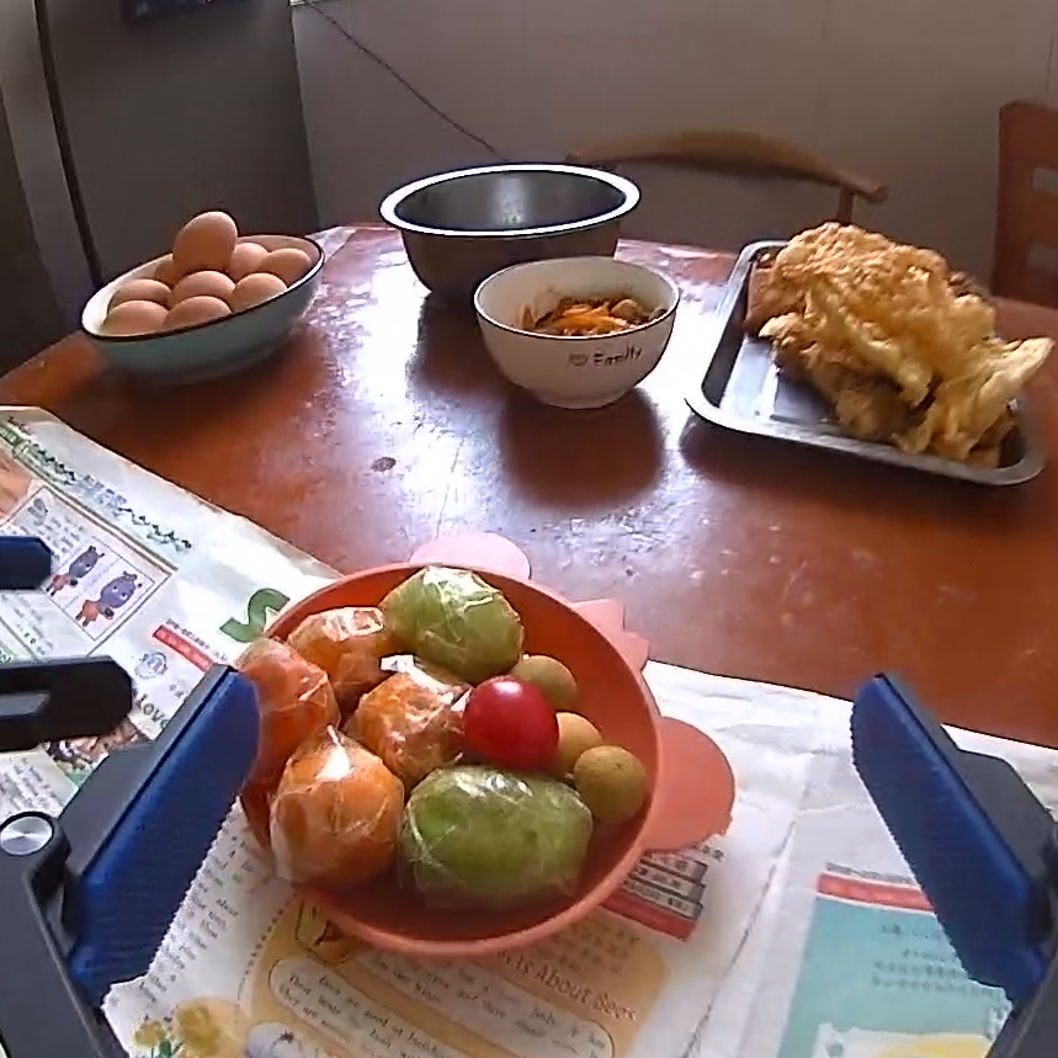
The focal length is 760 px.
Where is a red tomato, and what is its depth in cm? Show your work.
Pixel: (504, 717)
Endpoints: (463, 724), (557, 724)
Size in pixels = 557 - 463 = 94 px
True size ≈ 2.8 cm
Depth = focal length * true size / size in pixels = 760 * 2.8 / 94 = 22.6 cm
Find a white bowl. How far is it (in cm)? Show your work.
Pixel: (573, 373)
Endpoints: (482, 332), (671, 332)
Size in pixels = 671 - 482 = 189 px
True size ≈ 10.0 cm
Depth = focal length * true size / size in pixels = 760 * 10.0 / 189 = 40.2 cm
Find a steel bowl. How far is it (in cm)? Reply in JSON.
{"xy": [517, 206], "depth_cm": 61.0}
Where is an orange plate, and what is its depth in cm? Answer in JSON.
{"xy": [381, 912], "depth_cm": 18.4}
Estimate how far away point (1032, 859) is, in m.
0.064
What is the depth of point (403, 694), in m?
0.229
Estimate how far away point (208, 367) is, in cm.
46.1
